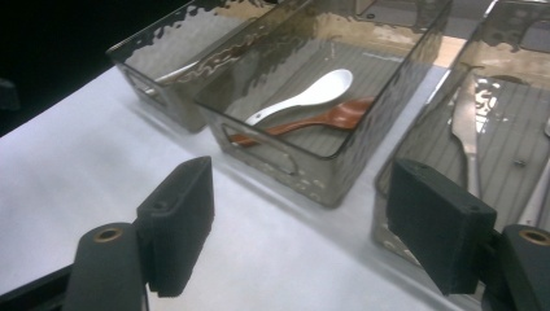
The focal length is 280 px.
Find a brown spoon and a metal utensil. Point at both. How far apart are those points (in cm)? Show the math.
Brown spoon: at (340, 118), depth ≈ 29.5 cm
Metal utensil: at (465, 131), depth ≈ 27.3 cm
Gap across the image ≈ 11.8 cm
Depth gap = 29.5 - 27.3 = 2.2 cm
Total distance = sqrt(gap across the image^2 + depth gap^2) = sqrt(11.8^2 + 2.2^2) = 12.0 cm
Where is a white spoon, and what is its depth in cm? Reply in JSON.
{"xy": [331, 86], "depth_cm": 32.3}
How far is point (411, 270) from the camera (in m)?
0.209
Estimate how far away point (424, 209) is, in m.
0.080
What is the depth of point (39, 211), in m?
0.320
